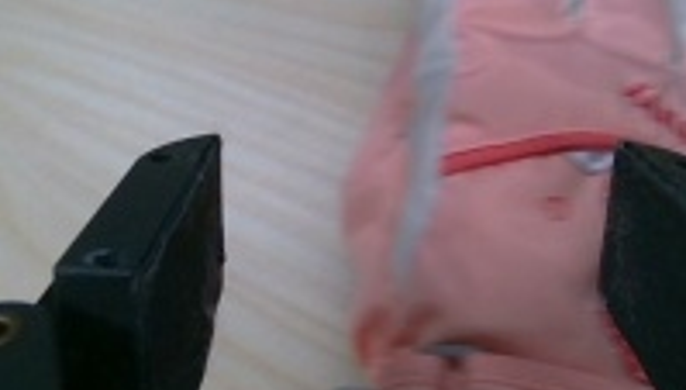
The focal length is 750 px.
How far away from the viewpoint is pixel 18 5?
0.746 ft

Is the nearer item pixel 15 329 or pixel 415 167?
pixel 15 329

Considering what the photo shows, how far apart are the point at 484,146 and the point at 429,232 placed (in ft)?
0.060

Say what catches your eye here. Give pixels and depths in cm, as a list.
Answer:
- pink ski glove [577,188]: 13.1 cm

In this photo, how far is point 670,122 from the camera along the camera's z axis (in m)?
0.138

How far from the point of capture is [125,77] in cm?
21.4

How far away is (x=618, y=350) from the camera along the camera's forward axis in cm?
10.1

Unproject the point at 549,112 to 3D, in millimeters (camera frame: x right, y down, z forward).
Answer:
(38, -15, 136)

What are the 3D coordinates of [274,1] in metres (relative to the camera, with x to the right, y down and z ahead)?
(-0.021, -0.059, 0.224)

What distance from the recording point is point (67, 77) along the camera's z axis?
0.215m

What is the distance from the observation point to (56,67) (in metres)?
0.217

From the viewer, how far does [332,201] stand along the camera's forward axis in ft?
0.638

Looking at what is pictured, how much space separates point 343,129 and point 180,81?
0.163 feet

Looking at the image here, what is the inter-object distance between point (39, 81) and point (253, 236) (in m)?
0.082

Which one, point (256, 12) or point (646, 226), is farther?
point (256, 12)

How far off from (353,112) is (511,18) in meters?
0.069

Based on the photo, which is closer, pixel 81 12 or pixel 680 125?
pixel 680 125

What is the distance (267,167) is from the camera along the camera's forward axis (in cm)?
20.0
